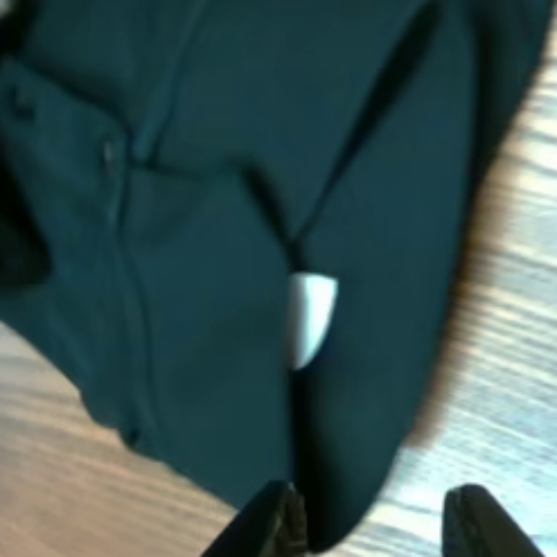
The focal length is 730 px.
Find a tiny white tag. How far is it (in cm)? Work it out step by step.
Location: (314, 287)
Edge pixels: (309, 362), (314, 275)
Size in the image = √((314 − 309)² + (362 − 275)²) = 87 px
Actual size ≈ 2.9 cm
Distance = focal length × actual size / size in the image = 730 × 2.9 / 87 = 24.3 cm
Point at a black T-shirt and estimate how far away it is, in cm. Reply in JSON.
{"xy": [237, 95], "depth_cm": 22.3}
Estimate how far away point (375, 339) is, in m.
0.229
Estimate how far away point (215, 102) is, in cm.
22.7
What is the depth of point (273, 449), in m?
0.231
